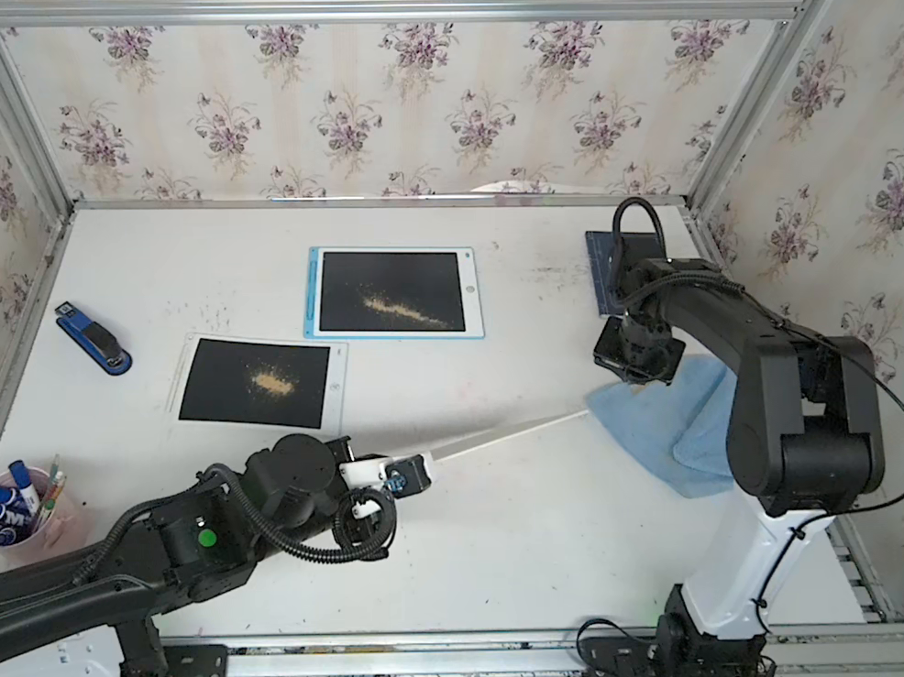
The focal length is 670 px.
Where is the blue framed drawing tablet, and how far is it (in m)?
(398, 292), 1.106 m
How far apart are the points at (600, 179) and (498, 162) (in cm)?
20.2
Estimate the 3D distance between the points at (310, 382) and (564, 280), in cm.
46.4
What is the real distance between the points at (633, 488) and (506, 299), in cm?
33.8
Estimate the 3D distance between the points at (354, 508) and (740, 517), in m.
0.341
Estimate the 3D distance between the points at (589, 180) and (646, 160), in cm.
10.5
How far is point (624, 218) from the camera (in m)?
0.871
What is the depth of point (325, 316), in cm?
107.5
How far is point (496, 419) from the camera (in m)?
0.965
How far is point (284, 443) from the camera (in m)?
0.578
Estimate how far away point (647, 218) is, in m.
0.912
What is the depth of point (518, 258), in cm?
115.6
